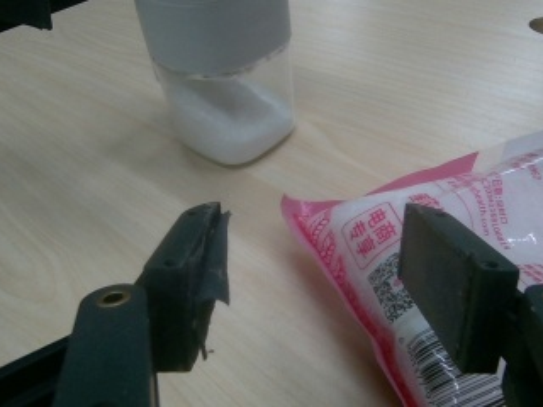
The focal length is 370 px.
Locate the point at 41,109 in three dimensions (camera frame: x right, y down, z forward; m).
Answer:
(-0.202, -0.083, 0.326)

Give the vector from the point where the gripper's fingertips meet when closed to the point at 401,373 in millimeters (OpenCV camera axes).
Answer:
(33, 51, 10)

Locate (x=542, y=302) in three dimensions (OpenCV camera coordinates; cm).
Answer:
(4.6, 1.7, 6.2)

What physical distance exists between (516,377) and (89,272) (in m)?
0.195

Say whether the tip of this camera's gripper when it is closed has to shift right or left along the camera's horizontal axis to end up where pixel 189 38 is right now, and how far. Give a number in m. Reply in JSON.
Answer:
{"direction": "left", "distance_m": 0.051}

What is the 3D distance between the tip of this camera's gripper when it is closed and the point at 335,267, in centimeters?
5.9

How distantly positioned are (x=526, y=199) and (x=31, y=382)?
160mm

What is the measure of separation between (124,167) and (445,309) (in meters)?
0.233

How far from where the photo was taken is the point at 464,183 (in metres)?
0.147

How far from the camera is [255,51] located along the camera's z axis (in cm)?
19.6

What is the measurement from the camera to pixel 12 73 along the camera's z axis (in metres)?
0.381

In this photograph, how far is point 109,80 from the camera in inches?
13.77

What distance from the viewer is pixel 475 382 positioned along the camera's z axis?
0.335 ft

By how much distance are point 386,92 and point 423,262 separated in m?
0.238

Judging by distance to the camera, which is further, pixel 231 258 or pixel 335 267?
pixel 231 258

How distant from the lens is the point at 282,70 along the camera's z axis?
0.730ft

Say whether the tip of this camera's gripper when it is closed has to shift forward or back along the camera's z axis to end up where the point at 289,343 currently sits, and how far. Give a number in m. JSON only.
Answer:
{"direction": "forward", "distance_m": 0.049}

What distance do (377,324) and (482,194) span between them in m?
0.063

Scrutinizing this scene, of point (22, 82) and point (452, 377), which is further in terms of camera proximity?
point (22, 82)

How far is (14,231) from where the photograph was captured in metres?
0.225

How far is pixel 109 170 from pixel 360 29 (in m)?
0.287

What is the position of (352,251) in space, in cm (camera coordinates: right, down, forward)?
(3.3, 2.0, 15.1)

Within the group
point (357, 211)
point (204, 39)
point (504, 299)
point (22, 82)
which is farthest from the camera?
point (22, 82)

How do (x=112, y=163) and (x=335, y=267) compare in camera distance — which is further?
(x=112, y=163)

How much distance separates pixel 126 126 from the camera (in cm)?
29.4

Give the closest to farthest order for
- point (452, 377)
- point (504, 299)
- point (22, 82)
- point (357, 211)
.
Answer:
1. point (504, 299)
2. point (452, 377)
3. point (357, 211)
4. point (22, 82)

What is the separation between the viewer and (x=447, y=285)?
0.250 feet
